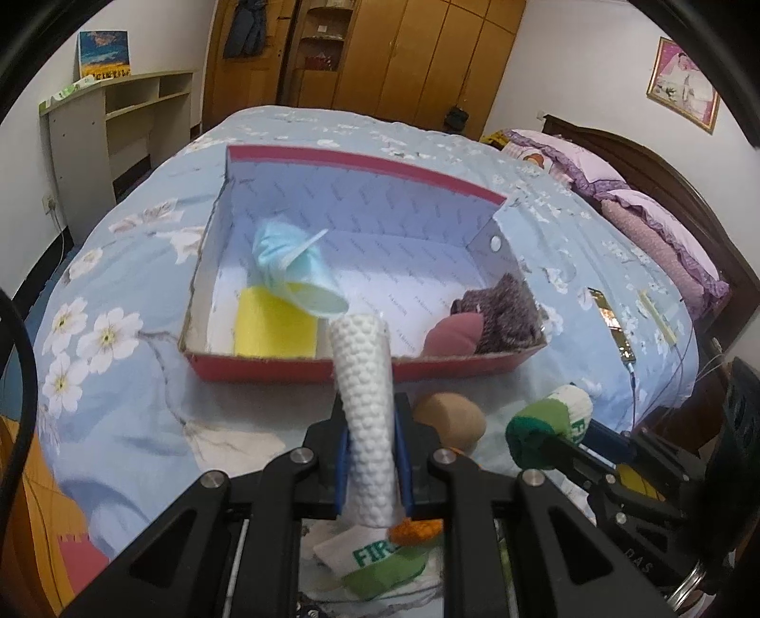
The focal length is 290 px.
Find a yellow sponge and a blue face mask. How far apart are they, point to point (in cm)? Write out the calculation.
Yellow sponge: pixel (276, 323), depth: about 19.2 cm
Blue face mask: pixel (295, 266), depth: about 18.8 cm
Gap in the image plane: about 4.1 cm
Depth gap = 19.2 - 18.8 = 0.4 cm
Straight-line distance = sqrt(gap in the image plane^2 + depth gap^2) = sqrt(4.1^2 + 0.4^2) = 4.1 cm
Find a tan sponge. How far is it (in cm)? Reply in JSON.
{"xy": [451, 419], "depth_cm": 18.1}
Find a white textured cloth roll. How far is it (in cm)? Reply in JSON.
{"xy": [364, 381], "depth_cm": 10.2}
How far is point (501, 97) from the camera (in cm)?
209.8
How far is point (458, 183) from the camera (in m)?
0.249
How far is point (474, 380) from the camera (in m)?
0.240
